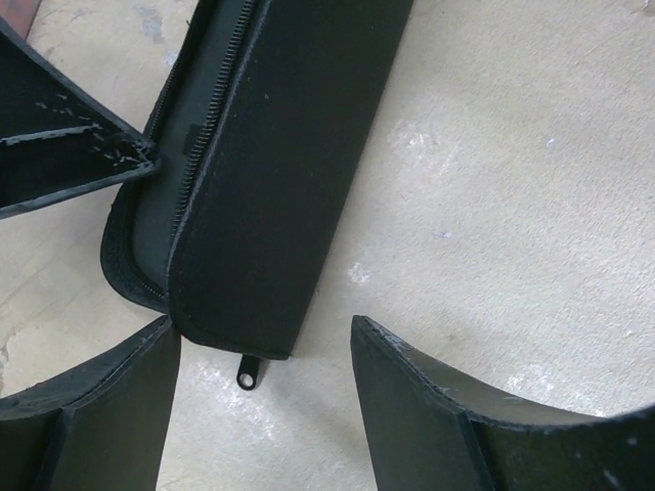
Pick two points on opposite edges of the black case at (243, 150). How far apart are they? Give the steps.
True size ≈ 10.5 cm
Endpoints: (149, 118), (348, 187)
Size in the image = √((348 − 149)² + (187 − 118)²) = 211 px
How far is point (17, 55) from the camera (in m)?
0.156
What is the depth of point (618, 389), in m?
0.159
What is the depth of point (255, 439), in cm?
20.3
